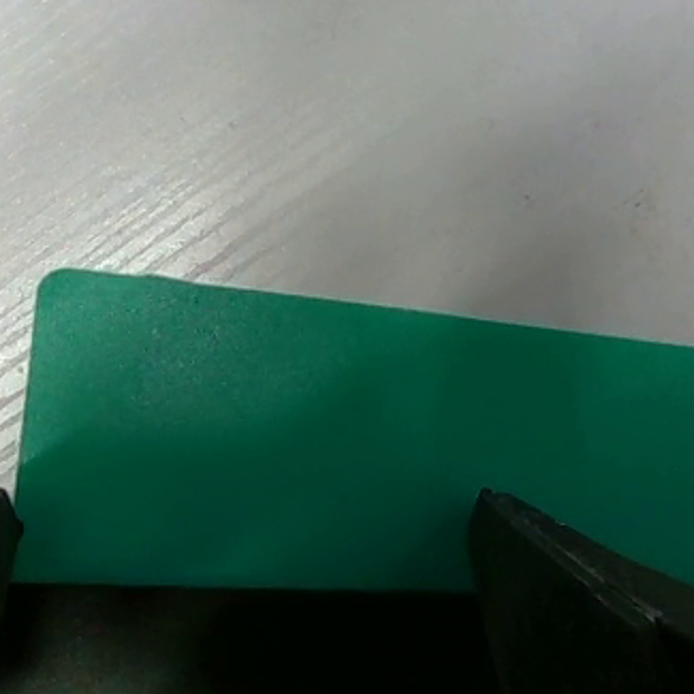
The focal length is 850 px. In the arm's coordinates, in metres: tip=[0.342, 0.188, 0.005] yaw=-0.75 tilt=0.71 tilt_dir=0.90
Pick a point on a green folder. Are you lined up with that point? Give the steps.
Green folder: at (225, 438)
Spot straight below the gripper: (238, 511)
Offset right in the picture ≈ -0.002 m
Offset up in the picture ≈ 0.014 m
Picture right, in the arm's axes = (cos(yaw), sin(yaw)) = (cos(-0.75), sin(-0.75)) = (0.732, -0.682)
Picture up, in the arm's axes = (-sin(yaw), cos(yaw)) = (0.682, 0.732)
Move = offset right * picture right + offset up * picture up = -0.002 * (0.732, -0.682) + 0.014 * (0.682, 0.732) = (0.008, 0.012) m
Target = tip + move = (0.342, 0.188) + (0.008, 0.012) = (0.350, 0.200) m
Length of the move = sqrt(0.008^2 + 0.012^2) = 0.014 m
Lined up (within 0.02 m)? 0.014 < 0.02, so yes
